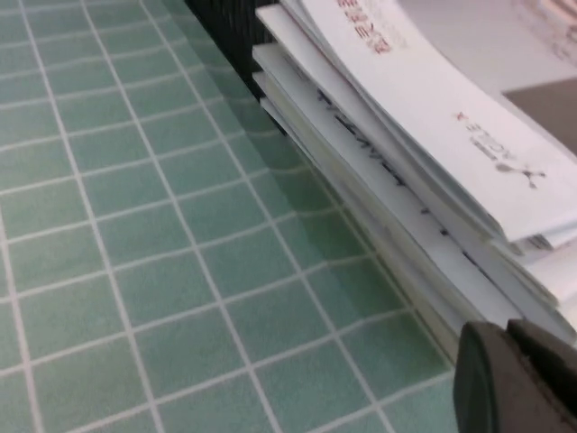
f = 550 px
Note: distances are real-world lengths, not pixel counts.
Distance of the spot at pixel <464, 155> relative to the spot at pixel <33, 372>?
Answer: 0.220 metres.
Not the pixel distance, the real one: how far is the spot at pixel <297, 51> from the spot at pixel <516, 332>?
Answer: 0.217 metres.
How far is the spot at pixel <33, 372> from where the picture was taken?
Answer: 0.263 metres.
Is the distance from the camera to the spot at pixel <464, 155> greater than the distance to the spot at pixel <516, 332>? Yes or no?
Answer: Yes.
What is the distance between the camera and the spot at pixel <427, 142>?
Answer: 0.228 metres.
